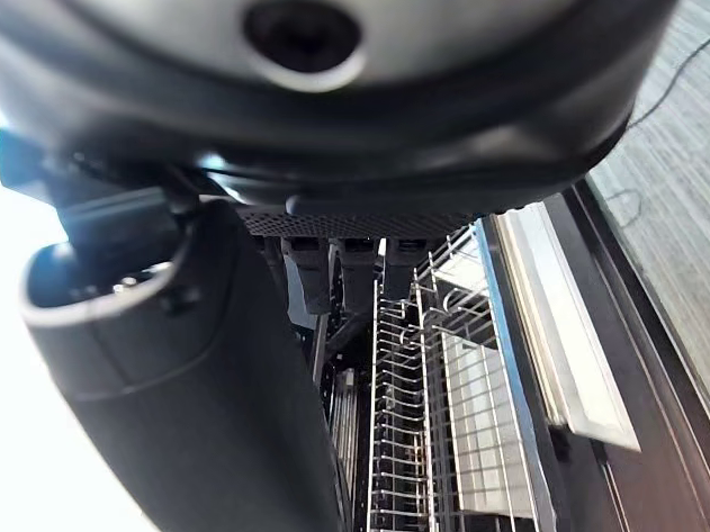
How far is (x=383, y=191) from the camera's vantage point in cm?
6.1

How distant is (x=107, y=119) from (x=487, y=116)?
5.2 centimetres

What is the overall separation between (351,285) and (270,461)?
103mm

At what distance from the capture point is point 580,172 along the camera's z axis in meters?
0.062

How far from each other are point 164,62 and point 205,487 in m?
0.063

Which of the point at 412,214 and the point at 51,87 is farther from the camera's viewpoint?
the point at 412,214

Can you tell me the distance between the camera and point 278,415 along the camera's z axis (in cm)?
6.2

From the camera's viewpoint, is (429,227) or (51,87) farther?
(429,227)

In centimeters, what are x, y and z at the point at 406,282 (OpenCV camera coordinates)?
(2.5, 0.8, 16.2)

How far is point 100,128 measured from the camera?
45 mm

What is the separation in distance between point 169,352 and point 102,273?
0.016 metres

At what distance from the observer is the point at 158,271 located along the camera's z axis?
0.156ft

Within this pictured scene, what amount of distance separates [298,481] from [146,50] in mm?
75

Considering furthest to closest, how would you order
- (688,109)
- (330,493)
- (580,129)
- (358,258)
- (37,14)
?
(688,109) → (358,258) → (330,493) → (580,129) → (37,14)

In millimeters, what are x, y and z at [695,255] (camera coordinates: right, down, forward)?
(652, -19, 647)

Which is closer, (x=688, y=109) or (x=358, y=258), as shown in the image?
(x=358, y=258)

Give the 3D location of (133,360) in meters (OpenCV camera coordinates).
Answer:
(-0.030, 0.013, 0.045)

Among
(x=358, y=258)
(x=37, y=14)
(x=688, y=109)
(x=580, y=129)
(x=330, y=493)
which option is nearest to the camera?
(x=37, y=14)

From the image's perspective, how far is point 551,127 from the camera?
0.054 meters

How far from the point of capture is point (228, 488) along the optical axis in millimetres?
58

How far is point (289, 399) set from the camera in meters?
0.065

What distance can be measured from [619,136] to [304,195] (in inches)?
2.19

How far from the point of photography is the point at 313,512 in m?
0.073
